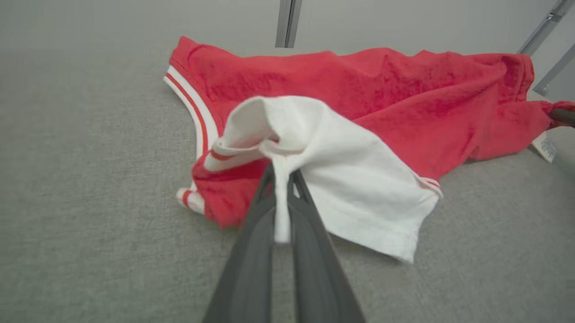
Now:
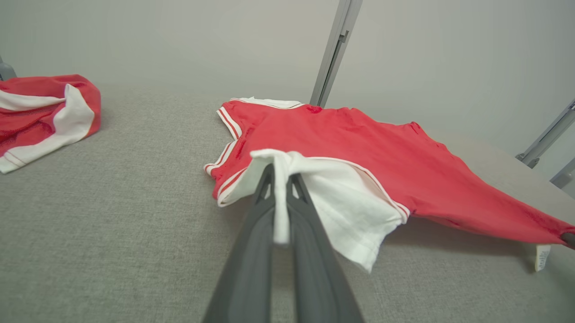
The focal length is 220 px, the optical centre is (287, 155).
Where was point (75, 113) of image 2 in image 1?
out of view
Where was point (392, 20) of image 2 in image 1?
out of view
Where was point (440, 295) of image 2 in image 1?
[490, 264]
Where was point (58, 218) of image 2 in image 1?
out of view
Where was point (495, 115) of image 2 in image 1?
[477, 34]
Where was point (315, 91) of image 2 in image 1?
[280, 28]
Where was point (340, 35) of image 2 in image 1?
out of view
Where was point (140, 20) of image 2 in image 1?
out of view
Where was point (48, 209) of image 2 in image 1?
out of view
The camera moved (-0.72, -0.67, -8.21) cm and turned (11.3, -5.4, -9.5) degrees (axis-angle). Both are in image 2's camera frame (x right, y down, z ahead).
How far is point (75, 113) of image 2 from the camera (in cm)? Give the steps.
Same point in image 1: out of view, so can't triangulate
Depth ~ 23.7 cm
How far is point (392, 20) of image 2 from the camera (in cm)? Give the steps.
Same point in image 1: out of view, so can't triangulate
Depth ~ 63.6 cm
